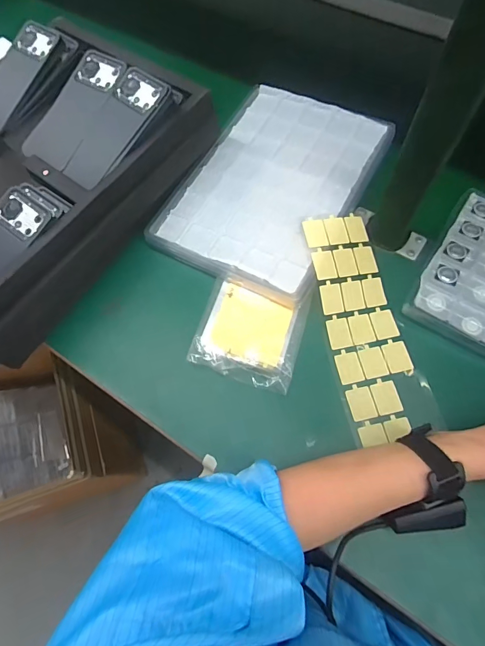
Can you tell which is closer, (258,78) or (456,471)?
(456,471)

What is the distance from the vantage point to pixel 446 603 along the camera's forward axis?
0.380 m

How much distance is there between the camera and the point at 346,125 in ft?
1.824

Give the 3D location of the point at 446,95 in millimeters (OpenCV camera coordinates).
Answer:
(164, -183, 308)

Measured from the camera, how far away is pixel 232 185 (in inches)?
20.61

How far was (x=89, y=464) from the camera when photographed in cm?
77.8

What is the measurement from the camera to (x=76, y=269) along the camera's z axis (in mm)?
469

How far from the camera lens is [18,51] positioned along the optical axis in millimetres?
518

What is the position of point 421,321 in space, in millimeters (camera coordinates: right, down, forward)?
(210, -1, 449)

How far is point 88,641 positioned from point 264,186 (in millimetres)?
485

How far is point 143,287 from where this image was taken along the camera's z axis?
1.651ft

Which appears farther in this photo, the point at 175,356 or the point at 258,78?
the point at 258,78

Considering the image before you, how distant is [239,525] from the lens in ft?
0.945

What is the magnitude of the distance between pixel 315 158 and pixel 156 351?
0.341m

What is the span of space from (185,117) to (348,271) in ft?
0.907

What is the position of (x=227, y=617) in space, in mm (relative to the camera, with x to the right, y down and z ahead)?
(-8, 168, 218)

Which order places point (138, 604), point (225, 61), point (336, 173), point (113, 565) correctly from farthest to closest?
point (225, 61) → point (336, 173) → point (113, 565) → point (138, 604)

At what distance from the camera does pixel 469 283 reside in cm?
46.5

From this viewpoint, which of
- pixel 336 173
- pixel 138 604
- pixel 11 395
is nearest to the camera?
pixel 138 604

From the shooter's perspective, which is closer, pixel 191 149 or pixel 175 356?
pixel 175 356

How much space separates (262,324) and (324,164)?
0.245m

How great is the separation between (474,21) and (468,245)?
284 mm

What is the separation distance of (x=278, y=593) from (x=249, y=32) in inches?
46.90
